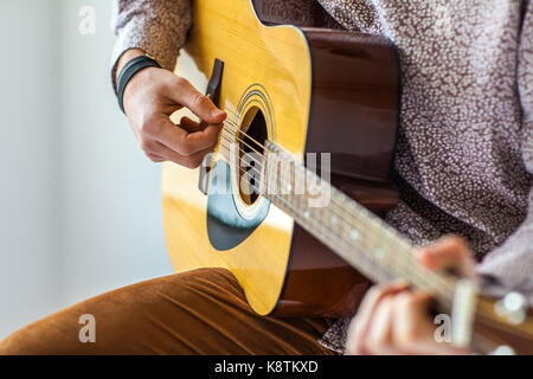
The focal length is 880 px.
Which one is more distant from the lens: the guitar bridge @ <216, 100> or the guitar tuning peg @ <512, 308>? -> the guitar bridge
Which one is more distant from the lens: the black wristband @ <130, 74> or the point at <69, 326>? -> the black wristband @ <130, 74>
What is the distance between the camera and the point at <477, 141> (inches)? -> 36 in
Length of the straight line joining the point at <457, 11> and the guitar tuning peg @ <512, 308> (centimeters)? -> 36 cm
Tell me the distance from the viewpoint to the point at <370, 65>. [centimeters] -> 94 cm
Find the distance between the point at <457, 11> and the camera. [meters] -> 0.91 m
